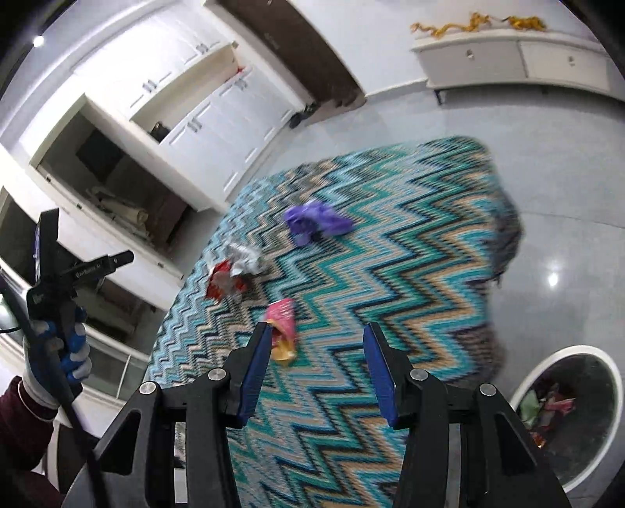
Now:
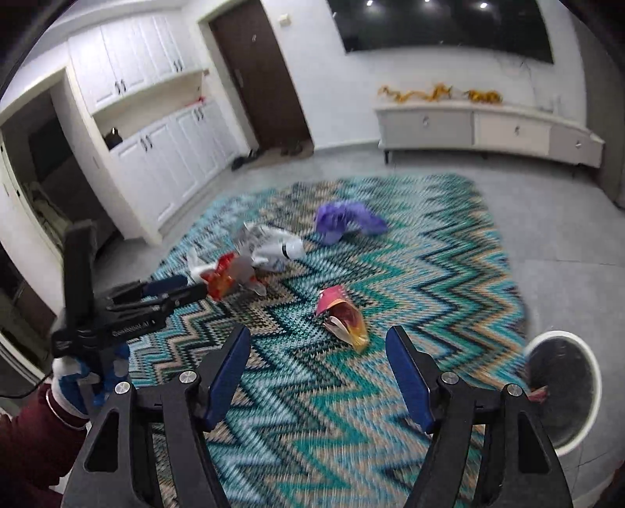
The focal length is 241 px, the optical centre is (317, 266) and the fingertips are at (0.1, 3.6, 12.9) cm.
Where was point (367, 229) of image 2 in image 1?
[331, 232]
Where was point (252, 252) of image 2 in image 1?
[233, 263]
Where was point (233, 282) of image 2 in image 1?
[222, 289]
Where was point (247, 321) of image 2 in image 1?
[236, 319]
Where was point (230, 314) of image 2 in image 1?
[229, 311]
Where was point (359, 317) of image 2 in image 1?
[288, 336]
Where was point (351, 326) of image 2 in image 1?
[283, 343]
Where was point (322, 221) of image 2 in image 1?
[291, 226]
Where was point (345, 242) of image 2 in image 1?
[315, 243]
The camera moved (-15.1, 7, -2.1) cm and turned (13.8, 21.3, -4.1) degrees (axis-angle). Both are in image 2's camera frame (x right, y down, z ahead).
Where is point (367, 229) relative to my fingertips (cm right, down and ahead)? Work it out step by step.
Same point in image 1: (331, 232)
Lens distortion: small
With the camera's turn undone = (331, 232) rotated by (-13.8, -21.3, 4.1) degrees = (239, 289)
Parallax in x = 239 - 367 = -128 px
Pixels from centre = 239 - 317 = -78 px
Depth = (focal length × move right - pixels from centre × move ahead) / parallax = (241 × (-15.1) - (-78) × (-2.1)) / (-128) = (-3639.1 - 163.8) / (-128) = -3802.9 / (-128) = 29.7 cm
Right of the camera = (x - centre x) × depth / focal length = (367 - 317) × 29.7 / 241 = 6.2 cm
Down from the camera = (y - centre y) × depth / focal length = (229 - 266) × 29.7 / 241 = -4.6 cm
Offset = (right, down, depth) - fingertips = (6.2, -4.6, 29.7) - (0.1, 3.6, 12.9) = (6.1, -8.2, 16.8) cm
Between the fingers? no
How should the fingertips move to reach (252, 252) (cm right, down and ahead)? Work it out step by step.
Same point in image 1: (233, 263)
Lens distortion: small
With the camera's turn undone = (233, 263) rotated by (-13.8, -21.3, 4.1) degrees = (104, 318)
Parallax in x = 104 - 252 = -148 px
Pixels from centre = 104 - 317 = -213 px
Depth = (focal length × move right - pixels from centre × move ahead) / parallax = (241 × (-15.1) - (-213) × (-2.1)) / (-148) = (-3639.1 - 447.3) / (-148) = -4086.4 / (-148) = 27.6 cm
Right of the camera ≈ -7.6 cm
Down from the camera ≈ -1.7 cm
Offset = (right, down, depth) - fingertips = (-7.6, -1.7, 27.6) - (0.1, 3.6, 12.9) = (-7.7, -5.3, 14.7) cm
Between the fingers? no
